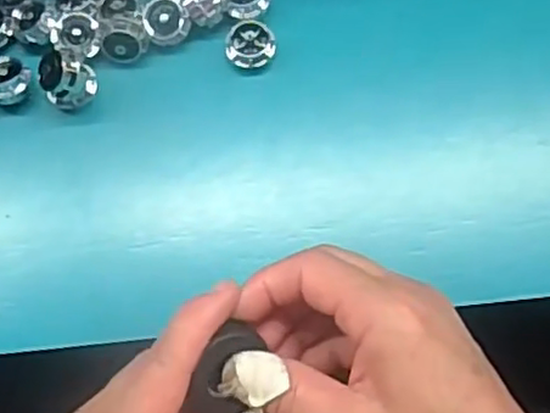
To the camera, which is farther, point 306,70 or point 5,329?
point 306,70

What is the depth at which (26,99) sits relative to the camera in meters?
0.377

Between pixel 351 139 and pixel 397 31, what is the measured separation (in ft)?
0.221

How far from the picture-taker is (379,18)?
39.5 cm

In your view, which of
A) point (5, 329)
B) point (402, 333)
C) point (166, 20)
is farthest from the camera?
point (166, 20)

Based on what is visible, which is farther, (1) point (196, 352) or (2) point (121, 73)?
(2) point (121, 73)

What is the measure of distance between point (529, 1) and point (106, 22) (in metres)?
0.225

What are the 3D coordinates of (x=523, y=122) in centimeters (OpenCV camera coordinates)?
(12.3, -4.2, 37.7)

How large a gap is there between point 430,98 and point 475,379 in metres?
0.160

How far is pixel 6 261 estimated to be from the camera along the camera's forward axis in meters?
0.352

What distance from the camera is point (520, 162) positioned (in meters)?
0.369

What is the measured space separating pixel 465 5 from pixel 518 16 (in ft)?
0.094

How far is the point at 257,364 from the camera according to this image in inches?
11.59

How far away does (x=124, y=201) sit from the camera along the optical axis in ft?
1.195

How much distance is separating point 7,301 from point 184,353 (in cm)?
11.1

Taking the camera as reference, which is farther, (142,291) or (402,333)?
(142,291)

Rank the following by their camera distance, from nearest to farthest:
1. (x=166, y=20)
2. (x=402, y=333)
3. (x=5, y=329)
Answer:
1. (x=402, y=333)
2. (x=5, y=329)
3. (x=166, y=20)

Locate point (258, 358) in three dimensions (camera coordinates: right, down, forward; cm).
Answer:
(-0.7, 5.8, 29.5)

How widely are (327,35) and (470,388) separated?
7.81 inches

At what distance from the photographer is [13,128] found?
1.240ft

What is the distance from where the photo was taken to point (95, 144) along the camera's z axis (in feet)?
1.226

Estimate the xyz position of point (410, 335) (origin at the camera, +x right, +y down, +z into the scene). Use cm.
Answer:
(4.7, 4.5, 27.0)

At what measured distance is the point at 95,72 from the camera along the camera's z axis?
1.241 ft
